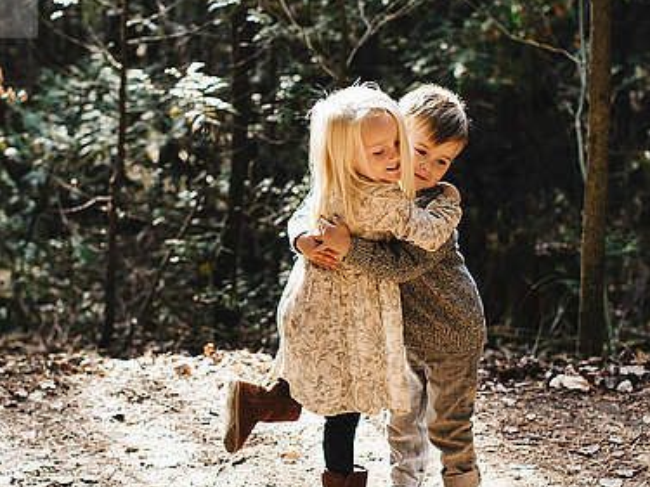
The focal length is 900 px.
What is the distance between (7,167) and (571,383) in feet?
23.7

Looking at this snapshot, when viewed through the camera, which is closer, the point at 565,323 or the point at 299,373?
the point at 299,373

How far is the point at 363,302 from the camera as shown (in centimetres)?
292

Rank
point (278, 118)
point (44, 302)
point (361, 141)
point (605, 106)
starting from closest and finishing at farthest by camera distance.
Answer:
point (361, 141)
point (605, 106)
point (278, 118)
point (44, 302)

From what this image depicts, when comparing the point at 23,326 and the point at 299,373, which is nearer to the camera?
the point at 299,373

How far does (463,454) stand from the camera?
10.3ft

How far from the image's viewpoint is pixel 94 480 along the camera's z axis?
3620 millimetres

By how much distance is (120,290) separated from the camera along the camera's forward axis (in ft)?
27.3

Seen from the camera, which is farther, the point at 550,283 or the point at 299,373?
the point at 550,283

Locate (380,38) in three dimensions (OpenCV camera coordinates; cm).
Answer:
(48, -176, 775)

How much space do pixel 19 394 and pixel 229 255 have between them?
9.17ft

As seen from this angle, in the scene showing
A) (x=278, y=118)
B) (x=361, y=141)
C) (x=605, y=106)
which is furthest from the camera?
(x=278, y=118)

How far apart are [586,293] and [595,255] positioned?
0.80 ft

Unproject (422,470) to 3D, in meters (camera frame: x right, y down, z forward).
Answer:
(0.36, 0.84, 3.32)

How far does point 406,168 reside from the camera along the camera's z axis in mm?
2824

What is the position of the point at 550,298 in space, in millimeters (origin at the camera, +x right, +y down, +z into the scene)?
(1951, 482, 7826)

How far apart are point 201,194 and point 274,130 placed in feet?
3.08

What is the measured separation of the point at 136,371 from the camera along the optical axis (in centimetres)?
522

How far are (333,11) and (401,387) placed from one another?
5083mm

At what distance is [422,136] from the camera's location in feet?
9.71

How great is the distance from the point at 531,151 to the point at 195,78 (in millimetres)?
5067

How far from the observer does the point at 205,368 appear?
527 centimetres

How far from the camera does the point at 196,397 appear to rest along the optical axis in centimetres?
468
